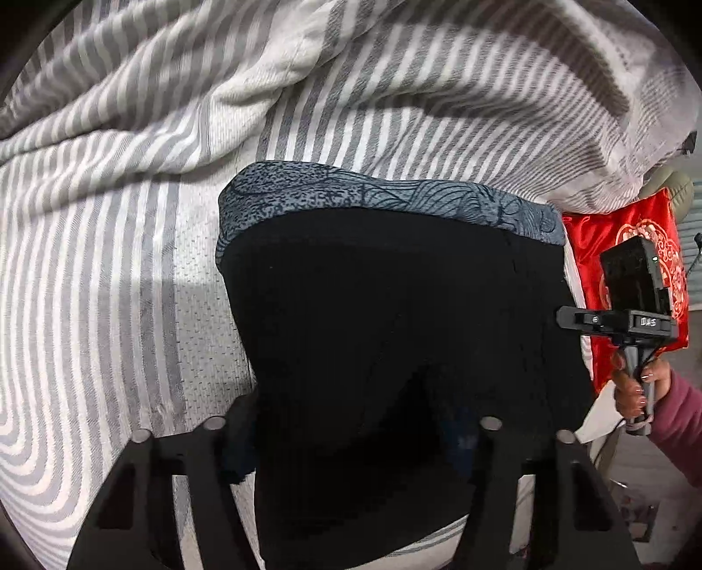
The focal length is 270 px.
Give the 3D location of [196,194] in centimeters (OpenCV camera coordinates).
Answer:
(-9.9, -6.6, 14.2)

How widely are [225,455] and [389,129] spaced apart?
0.208 m

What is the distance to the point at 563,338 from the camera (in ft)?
0.454

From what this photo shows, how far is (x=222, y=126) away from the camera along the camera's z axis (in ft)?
0.402

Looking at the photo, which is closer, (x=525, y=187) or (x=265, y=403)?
(x=265, y=403)

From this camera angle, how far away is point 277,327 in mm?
103

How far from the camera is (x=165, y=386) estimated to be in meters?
0.113

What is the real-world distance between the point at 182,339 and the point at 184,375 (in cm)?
2.0

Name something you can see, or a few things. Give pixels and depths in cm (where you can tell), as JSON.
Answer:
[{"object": "grey-and-white striped bedsheet", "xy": [110, 263]}, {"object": "black pants", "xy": [386, 316], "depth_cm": 11.6}, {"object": "red satin cushion", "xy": [623, 228]}, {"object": "rumpled striped blanket", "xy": [395, 79], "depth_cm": 13.0}, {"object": "grey patterned band", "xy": [386, 197]}]

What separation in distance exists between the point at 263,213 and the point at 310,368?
0.069 metres

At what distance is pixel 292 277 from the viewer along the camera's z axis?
0.353 feet

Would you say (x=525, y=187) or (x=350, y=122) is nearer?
(x=350, y=122)

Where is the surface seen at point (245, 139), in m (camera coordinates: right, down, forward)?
(-0.066, -0.098, 0.137)

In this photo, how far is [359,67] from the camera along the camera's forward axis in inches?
4.83

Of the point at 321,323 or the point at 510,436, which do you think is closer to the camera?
the point at 510,436

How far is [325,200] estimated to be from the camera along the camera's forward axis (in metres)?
0.115

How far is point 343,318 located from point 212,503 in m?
0.082

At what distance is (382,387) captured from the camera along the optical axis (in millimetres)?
104
